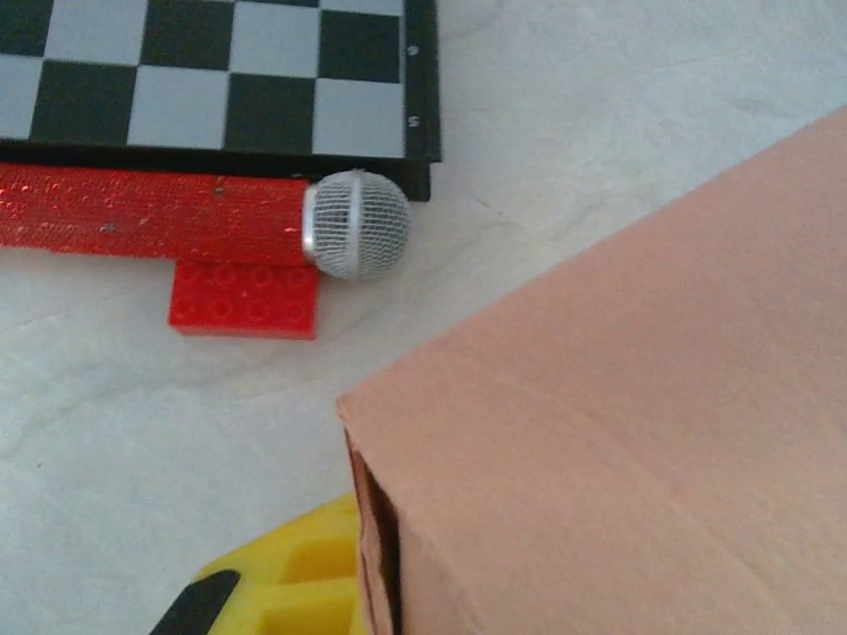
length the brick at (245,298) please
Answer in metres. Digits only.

0.064

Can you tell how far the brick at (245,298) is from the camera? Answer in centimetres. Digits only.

23.3

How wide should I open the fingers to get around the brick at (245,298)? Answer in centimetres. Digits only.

3.2

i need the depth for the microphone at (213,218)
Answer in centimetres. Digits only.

22.2

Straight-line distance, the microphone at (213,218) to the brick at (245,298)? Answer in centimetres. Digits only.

3.7

